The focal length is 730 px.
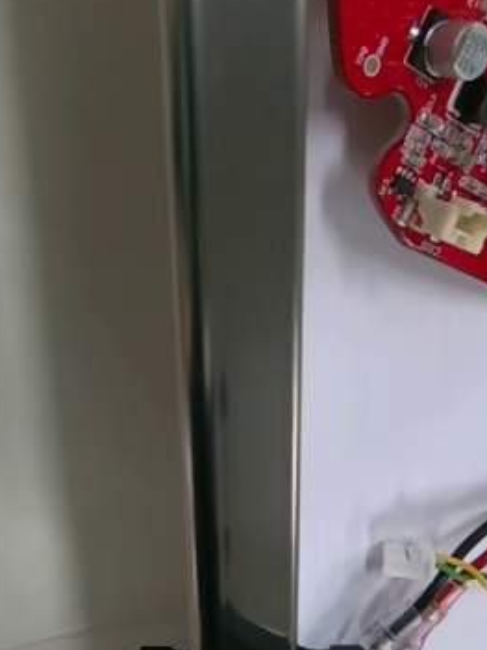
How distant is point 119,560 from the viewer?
0.123m

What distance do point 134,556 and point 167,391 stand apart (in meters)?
0.030

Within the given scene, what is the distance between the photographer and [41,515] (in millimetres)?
114

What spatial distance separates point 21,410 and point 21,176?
3.3cm

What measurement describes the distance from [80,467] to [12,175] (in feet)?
0.152

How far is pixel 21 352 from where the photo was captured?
3.99 inches

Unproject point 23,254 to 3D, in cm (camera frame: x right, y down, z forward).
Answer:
(-2.9, -0.9, 9.6)

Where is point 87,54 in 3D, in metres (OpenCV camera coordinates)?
(-0.020, -0.035, 0.093)

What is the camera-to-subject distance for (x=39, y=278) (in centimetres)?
9.8

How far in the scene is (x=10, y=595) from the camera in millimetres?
117

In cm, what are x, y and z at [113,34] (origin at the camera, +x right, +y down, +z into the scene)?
(-1.7, -3.7, 9.3)

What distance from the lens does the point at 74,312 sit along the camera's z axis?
0.343 feet

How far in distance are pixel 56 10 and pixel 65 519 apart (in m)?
0.075

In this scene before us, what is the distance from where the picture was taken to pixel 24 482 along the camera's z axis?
4.37 inches

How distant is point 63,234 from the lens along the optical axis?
100 mm

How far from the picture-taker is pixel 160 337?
0.112 metres
